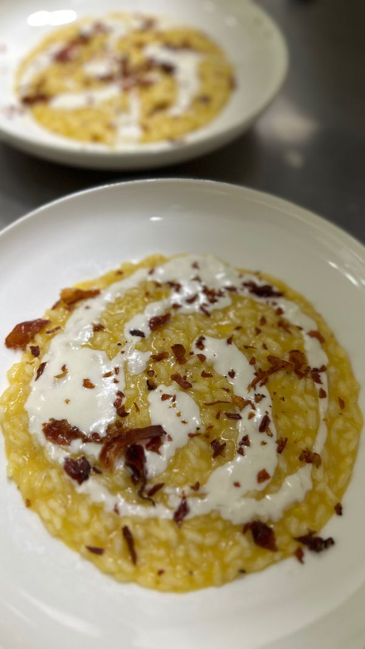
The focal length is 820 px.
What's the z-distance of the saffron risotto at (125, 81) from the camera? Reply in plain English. Close to 61.1 cm.
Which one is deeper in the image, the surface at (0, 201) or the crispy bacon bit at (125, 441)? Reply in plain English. Farther: the surface at (0, 201)
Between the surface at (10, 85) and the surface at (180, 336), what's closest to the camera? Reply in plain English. Going with the surface at (180, 336).
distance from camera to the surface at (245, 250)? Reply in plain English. The camera is 46.4 cm from the surface at (245, 250).
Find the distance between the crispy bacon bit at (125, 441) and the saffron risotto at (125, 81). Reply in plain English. Best guess: 33.0 cm.
